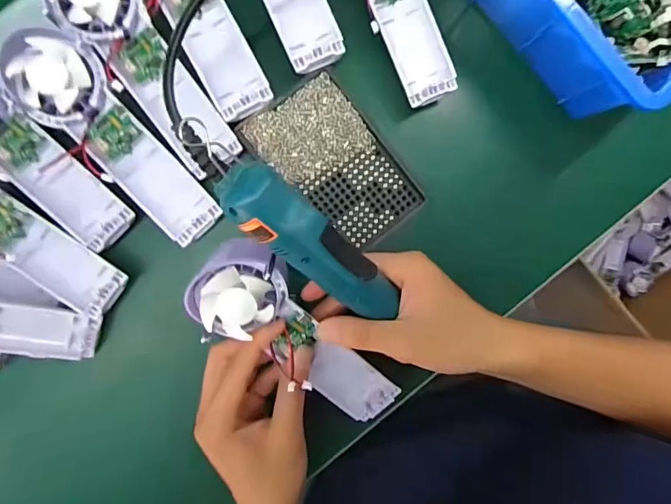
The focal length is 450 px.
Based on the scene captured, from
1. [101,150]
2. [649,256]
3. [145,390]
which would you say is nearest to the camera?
[101,150]

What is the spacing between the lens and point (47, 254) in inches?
13.20

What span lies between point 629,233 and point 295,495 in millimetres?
988

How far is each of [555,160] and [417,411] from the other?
27.2 centimetres

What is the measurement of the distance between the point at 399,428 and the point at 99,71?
0.406m

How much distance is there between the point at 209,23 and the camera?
34.0cm

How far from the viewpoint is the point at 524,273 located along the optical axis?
1.396ft

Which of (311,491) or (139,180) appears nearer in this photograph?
(139,180)

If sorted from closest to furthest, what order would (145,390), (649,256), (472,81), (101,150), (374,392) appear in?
(101,150) < (374,392) < (472,81) < (145,390) < (649,256)

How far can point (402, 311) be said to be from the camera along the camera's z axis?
12.24 inches

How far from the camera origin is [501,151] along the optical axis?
424 mm

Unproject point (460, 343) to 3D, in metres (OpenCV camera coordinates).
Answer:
(0.089, 0.066, 0.327)

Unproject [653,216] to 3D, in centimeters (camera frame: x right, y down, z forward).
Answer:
(70.6, -7.8, 101.1)

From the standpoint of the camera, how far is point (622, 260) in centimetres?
100.8

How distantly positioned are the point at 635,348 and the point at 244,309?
0.907 ft

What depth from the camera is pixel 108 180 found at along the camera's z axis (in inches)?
12.51

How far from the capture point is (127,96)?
0.324 m

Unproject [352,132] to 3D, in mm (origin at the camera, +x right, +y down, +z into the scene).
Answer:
(14, -94, 358)

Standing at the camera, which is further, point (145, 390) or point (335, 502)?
point (145, 390)

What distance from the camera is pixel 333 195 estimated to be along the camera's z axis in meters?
0.361

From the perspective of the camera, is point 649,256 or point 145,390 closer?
point 145,390

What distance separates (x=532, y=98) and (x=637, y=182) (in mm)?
119

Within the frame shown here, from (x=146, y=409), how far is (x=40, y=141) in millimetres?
508
